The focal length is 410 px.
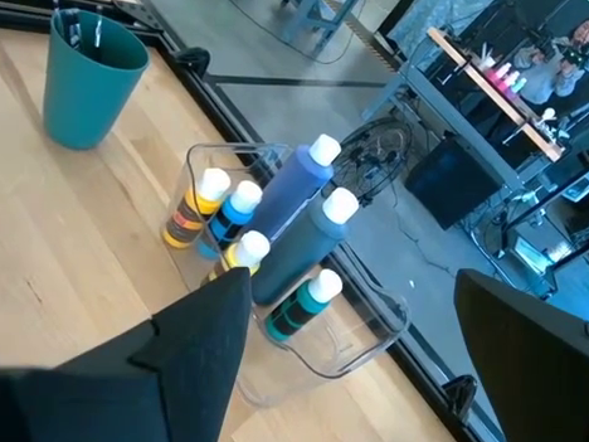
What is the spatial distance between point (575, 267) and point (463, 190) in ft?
6.32

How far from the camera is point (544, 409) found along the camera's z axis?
0.227 ft

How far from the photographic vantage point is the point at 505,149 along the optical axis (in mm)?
2642

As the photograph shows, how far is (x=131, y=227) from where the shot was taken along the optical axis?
17.12 inches

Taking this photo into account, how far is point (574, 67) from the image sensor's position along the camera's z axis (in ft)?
9.07

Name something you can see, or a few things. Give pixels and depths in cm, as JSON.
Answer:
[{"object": "teal cup", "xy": [88, 74], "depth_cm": 37.9}]

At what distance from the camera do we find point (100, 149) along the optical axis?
474mm

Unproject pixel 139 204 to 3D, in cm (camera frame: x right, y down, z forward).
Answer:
(-16.9, -1.8, 45.7)

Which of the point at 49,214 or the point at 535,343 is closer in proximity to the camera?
the point at 535,343

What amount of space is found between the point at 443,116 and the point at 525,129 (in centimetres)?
54.2

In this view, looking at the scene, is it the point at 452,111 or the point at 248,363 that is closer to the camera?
the point at 248,363

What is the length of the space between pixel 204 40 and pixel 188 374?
9.243ft

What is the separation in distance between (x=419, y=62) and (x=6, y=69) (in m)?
2.99

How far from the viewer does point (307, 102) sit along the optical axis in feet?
9.37

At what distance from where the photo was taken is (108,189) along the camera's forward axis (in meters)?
0.45

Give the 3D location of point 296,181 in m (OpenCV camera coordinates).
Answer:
(0.003, -0.042, 0.443)

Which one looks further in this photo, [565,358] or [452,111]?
[452,111]

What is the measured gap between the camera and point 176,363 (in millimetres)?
64
